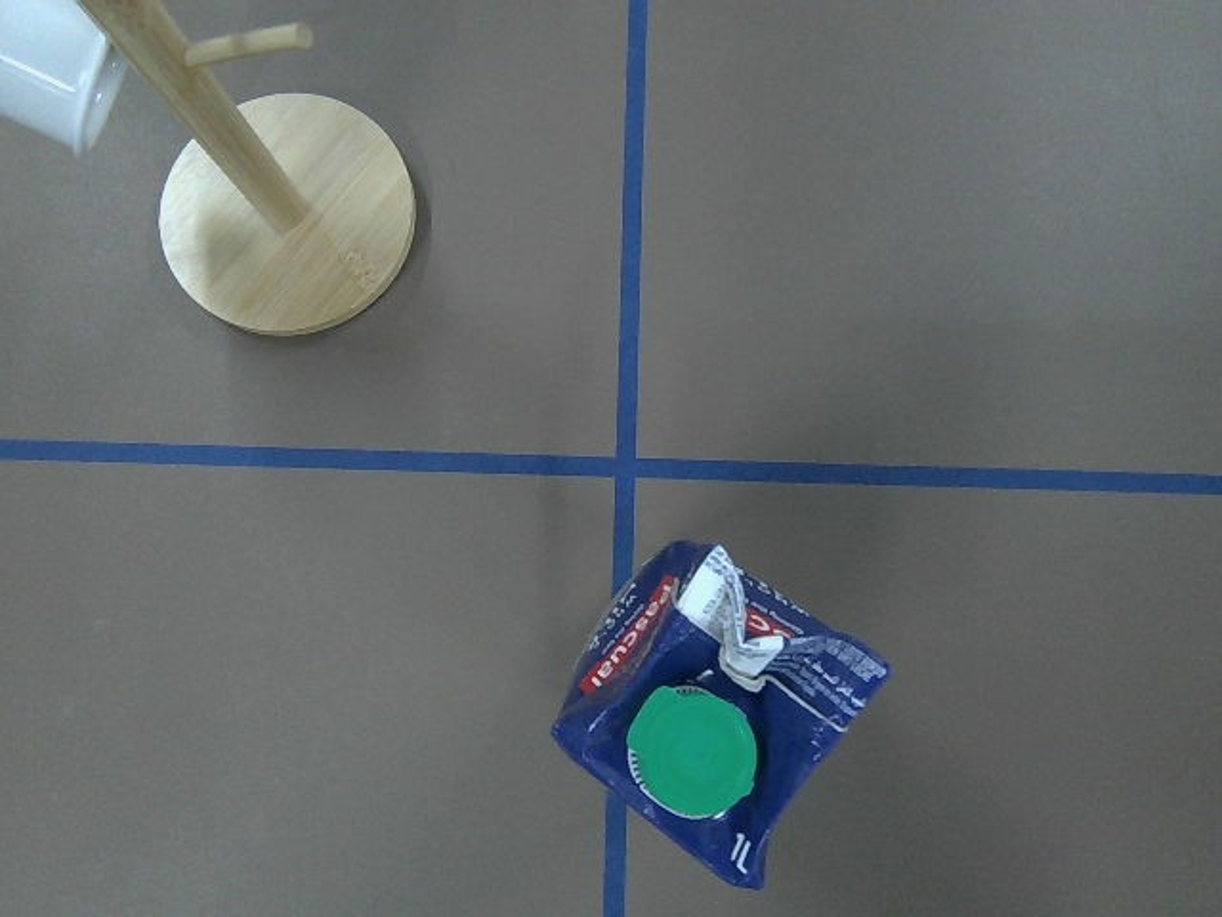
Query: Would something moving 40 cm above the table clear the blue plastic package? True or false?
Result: True.
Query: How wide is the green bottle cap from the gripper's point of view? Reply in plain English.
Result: The green bottle cap has a width of 3.3 cm.
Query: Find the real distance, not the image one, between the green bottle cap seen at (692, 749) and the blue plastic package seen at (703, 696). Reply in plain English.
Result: The estimated distance from the blue plastic package seen at (703, 696) to the green bottle cap seen at (692, 749) is 1.4 cm.
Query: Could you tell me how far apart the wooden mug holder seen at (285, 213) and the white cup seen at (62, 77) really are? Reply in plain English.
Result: The segment joining the wooden mug holder seen at (285, 213) and the white cup seen at (62, 77) has a length of 12.1 cm.
